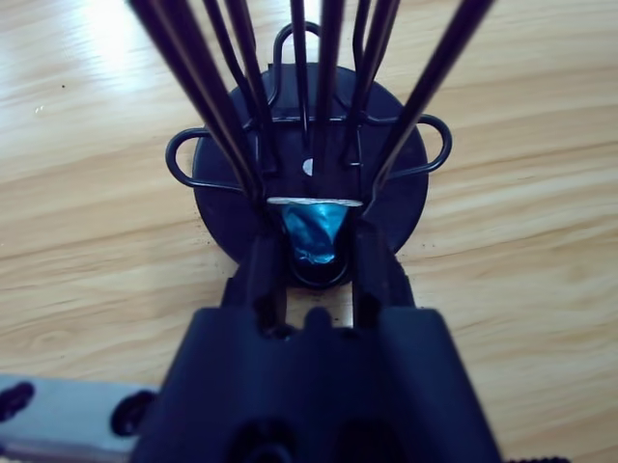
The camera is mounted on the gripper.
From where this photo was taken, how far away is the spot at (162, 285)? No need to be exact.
14 cm
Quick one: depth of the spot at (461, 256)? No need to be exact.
14 cm
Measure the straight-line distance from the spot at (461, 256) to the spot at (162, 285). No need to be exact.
14 cm
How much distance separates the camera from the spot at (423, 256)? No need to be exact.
14 cm
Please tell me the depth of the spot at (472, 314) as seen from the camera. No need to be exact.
13 cm
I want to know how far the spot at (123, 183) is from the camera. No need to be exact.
14 cm
